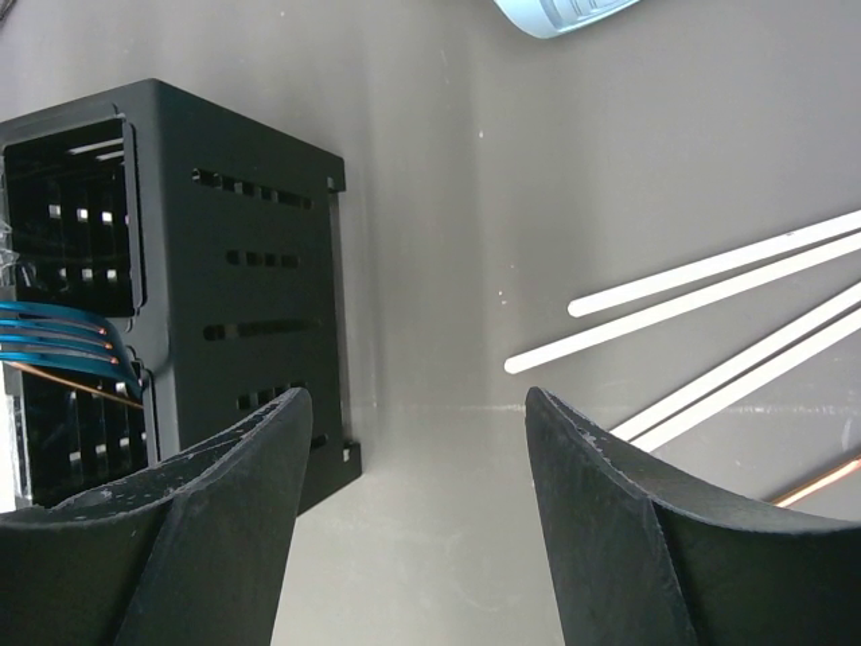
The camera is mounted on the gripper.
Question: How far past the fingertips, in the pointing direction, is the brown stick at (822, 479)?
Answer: ~1.4 centimetres

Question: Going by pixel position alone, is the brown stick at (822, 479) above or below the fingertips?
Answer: below

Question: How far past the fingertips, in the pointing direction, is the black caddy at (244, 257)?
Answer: ~9.0 centimetres

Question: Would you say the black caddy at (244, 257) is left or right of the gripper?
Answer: left

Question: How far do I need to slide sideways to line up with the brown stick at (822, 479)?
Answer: 17.4 centimetres to the right

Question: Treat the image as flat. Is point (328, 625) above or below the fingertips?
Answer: below

